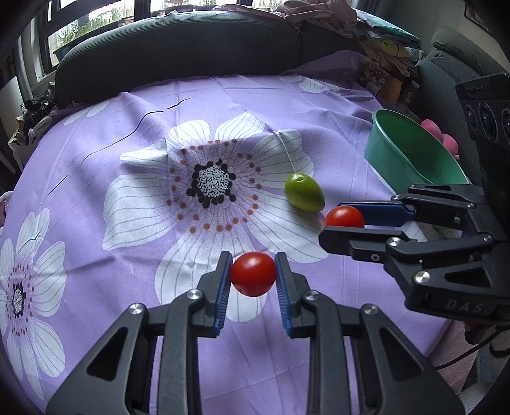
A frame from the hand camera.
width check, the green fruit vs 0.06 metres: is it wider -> No
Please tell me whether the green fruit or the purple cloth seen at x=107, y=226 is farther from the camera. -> green fruit
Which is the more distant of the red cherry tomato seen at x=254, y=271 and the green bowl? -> green bowl
